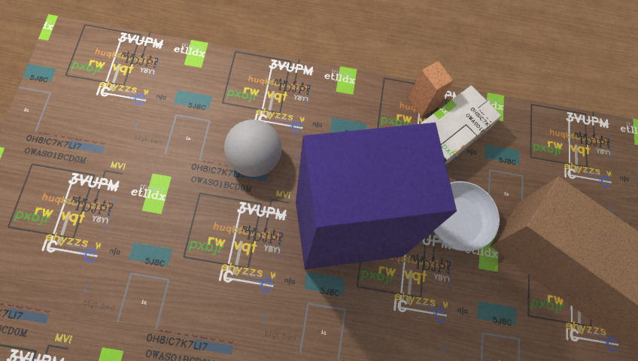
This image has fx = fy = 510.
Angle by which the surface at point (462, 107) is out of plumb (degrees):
90 degrees
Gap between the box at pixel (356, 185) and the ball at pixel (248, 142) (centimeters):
4.2 centimetres
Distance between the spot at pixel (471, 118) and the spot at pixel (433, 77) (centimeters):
7.3 centimetres
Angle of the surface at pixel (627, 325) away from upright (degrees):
0 degrees
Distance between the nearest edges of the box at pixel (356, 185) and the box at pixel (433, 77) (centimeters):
11.3 centimetres
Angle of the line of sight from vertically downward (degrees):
20 degrees
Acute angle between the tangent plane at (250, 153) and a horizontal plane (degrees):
34 degrees
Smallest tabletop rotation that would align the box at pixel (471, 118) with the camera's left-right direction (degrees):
40 degrees
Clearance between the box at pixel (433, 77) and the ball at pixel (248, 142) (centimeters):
18.4 centimetres
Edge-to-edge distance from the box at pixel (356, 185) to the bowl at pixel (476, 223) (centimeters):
3.3 centimetres
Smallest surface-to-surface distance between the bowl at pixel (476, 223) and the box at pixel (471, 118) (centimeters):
2.5 centimetres
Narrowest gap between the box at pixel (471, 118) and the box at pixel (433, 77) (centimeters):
1.0 centimetres
